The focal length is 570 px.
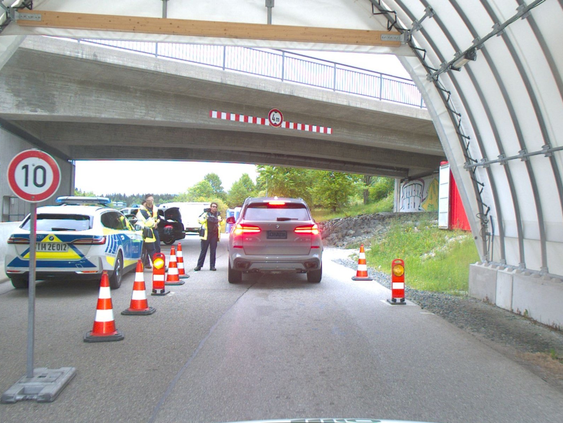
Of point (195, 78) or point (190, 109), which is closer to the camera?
point (195, 78)

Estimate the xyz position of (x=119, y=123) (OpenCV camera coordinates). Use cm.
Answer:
(-606, -315, 2152)

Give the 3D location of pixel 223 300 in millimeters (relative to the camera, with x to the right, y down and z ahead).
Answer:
(-985, 1435, 9732)

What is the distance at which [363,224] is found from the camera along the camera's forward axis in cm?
3492

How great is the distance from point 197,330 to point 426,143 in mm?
23448

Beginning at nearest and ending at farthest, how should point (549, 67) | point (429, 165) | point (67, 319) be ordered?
point (549, 67), point (67, 319), point (429, 165)

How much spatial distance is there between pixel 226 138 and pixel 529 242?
67.6 feet

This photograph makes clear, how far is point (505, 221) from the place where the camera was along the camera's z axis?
33.1ft

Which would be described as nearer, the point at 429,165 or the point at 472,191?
the point at 472,191

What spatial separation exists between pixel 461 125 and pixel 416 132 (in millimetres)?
18070

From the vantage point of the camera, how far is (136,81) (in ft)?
66.6

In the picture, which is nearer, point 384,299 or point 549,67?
point 549,67

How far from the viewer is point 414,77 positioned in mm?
10835

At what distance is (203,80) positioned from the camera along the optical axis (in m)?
20.2

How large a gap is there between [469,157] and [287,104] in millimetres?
13392

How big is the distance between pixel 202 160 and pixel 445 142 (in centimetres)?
2407

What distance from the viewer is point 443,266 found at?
46.6 feet

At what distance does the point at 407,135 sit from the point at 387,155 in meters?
6.05

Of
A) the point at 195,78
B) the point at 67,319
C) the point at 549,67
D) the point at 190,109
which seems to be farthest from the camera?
the point at 190,109

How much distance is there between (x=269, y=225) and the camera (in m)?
11.2

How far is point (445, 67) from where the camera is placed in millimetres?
9930

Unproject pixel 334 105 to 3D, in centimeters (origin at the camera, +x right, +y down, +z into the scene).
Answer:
(223, -419, 2361)

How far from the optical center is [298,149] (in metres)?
30.8
